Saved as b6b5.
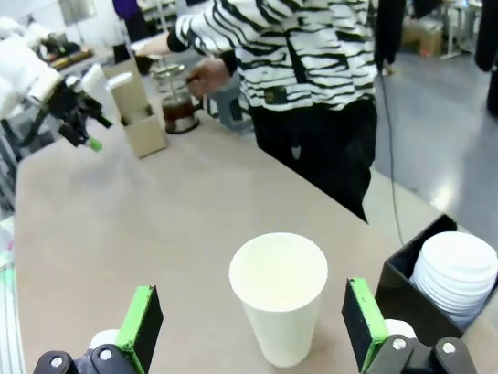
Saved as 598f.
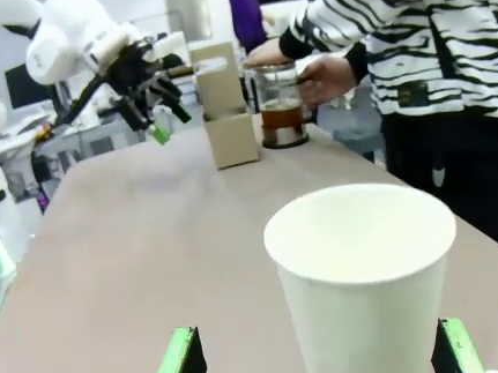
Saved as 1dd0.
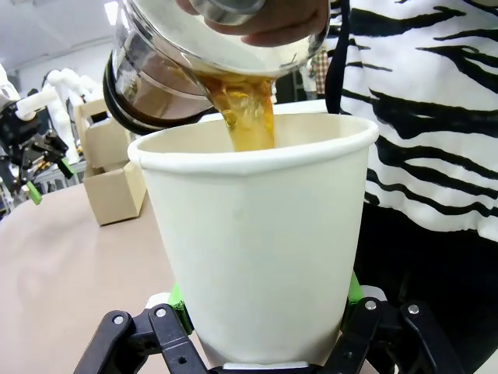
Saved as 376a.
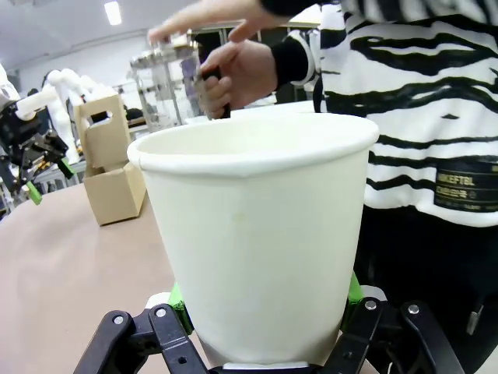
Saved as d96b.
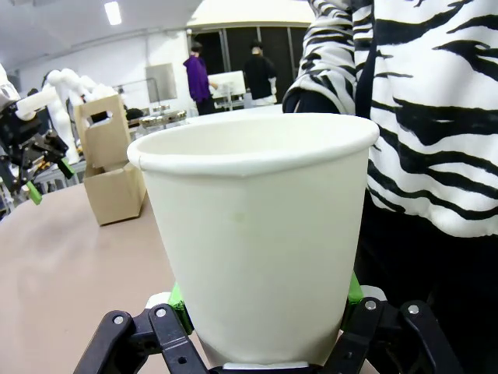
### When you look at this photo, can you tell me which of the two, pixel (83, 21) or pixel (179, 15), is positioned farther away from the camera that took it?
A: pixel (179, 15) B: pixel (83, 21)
A

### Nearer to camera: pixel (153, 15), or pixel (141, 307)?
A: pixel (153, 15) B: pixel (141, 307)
B

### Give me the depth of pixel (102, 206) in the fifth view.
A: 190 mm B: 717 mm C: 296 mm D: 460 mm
D

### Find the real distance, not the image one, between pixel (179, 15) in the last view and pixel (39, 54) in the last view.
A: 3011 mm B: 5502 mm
A

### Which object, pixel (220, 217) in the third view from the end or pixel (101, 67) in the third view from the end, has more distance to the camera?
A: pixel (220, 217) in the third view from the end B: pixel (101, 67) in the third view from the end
B

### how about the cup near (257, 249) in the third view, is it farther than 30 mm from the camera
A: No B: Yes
B

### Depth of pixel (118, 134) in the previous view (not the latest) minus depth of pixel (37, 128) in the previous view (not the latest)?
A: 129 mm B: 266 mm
A

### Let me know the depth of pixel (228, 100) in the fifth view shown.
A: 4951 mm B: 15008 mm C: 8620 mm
A

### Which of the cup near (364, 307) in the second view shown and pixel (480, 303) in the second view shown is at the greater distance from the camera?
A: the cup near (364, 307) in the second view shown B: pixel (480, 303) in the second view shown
B

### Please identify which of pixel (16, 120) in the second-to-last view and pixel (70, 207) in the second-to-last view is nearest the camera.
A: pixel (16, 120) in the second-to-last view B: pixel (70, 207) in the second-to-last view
A

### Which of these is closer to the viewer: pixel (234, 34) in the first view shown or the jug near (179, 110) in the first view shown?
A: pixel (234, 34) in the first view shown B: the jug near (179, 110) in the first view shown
A

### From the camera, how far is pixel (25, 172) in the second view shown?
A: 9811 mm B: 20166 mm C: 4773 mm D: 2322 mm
D

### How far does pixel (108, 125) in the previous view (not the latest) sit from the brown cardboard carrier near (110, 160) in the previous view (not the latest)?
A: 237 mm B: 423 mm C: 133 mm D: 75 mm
D

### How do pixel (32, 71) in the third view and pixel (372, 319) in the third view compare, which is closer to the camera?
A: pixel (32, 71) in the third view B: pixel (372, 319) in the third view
B

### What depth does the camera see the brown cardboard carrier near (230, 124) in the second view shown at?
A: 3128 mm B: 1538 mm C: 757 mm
C

